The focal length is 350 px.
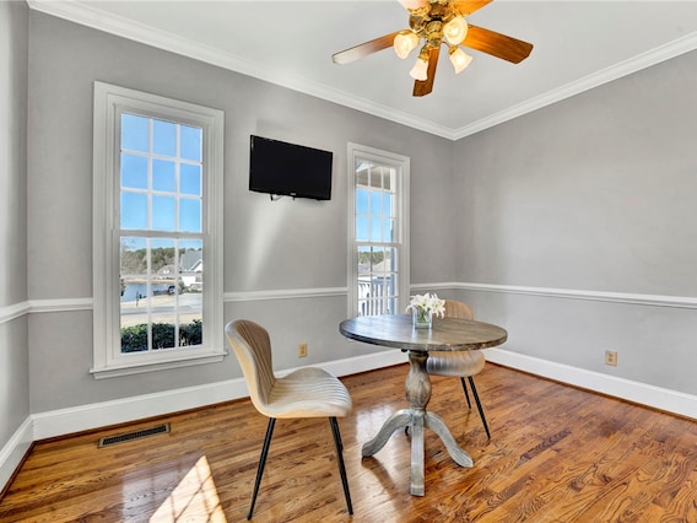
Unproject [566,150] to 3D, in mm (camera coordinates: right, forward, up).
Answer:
(2121, 3306, 1078)

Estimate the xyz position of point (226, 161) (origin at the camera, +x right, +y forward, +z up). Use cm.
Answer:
(-100, 293, 82)

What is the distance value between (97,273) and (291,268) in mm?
1423

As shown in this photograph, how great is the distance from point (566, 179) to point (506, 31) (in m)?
1.56

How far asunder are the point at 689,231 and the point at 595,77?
1536mm

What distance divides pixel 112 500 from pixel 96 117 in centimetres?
232

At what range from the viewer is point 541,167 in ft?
11.5

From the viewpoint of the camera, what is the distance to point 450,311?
112 inches

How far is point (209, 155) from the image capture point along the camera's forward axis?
112 inches

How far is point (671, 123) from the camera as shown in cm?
262

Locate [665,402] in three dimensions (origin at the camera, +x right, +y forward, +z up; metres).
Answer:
(2.47, 2.62, -1.10)

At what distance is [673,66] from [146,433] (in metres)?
4.72

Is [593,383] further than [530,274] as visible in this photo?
No

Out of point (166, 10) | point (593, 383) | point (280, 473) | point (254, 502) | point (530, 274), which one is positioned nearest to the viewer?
point (254, 502)

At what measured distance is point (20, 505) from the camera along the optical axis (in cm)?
174

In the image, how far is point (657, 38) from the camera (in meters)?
2.52

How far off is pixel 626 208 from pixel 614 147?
1.78 ft

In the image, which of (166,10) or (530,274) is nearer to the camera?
(166,10)

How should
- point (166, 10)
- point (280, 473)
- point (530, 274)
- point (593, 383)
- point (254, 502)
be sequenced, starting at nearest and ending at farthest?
point (254, 502) → point (280, 473) → point (166, 10) → point (593, 383) → point (530, 274)

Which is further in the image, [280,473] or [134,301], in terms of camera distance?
[134,301]

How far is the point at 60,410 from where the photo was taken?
7.80 ft

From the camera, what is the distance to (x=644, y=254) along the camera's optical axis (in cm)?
277

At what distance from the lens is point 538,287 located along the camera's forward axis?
3534 millimetres
